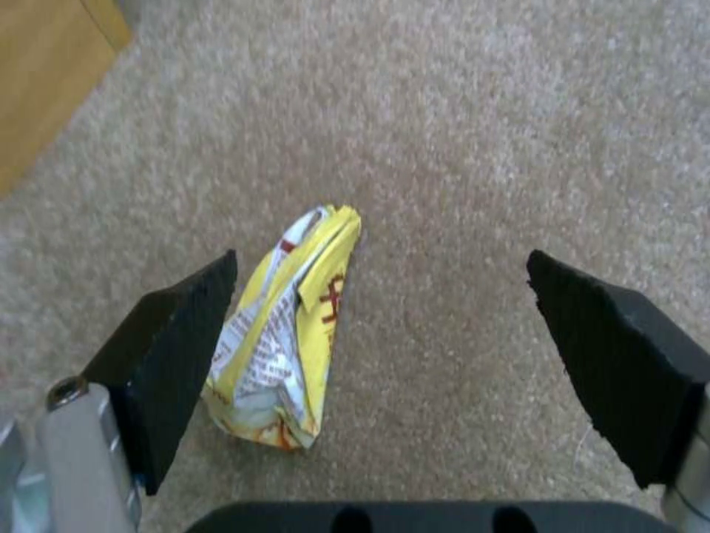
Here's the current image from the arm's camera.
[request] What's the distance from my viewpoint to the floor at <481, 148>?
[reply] It's 21.6 centimeters away.
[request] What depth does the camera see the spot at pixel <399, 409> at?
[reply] Around 17.9 centimeters.
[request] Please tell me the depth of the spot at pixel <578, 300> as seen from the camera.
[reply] Depth: 9.9 centimeters.
